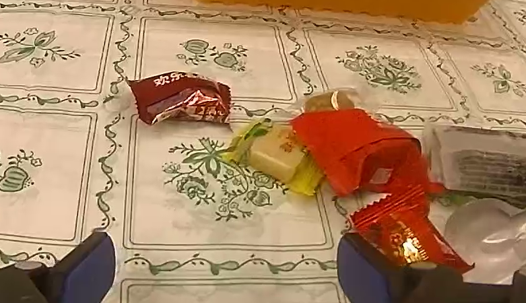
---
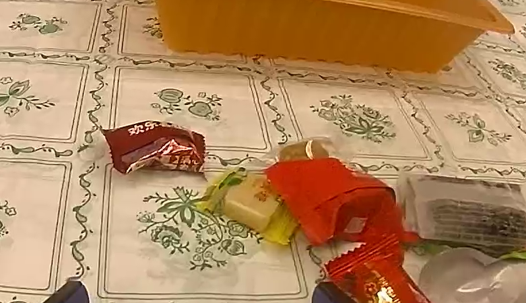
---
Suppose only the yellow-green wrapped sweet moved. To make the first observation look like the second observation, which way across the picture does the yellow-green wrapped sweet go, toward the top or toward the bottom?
toward the bottom
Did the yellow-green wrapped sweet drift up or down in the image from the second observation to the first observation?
up
